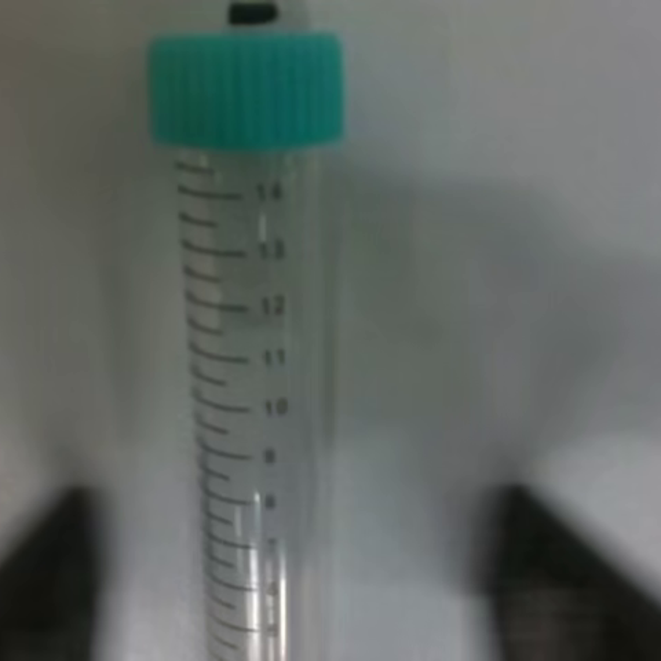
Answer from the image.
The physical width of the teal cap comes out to 11 millimetres.
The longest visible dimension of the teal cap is 21 millimetres.
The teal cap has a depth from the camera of 87 millimetres.
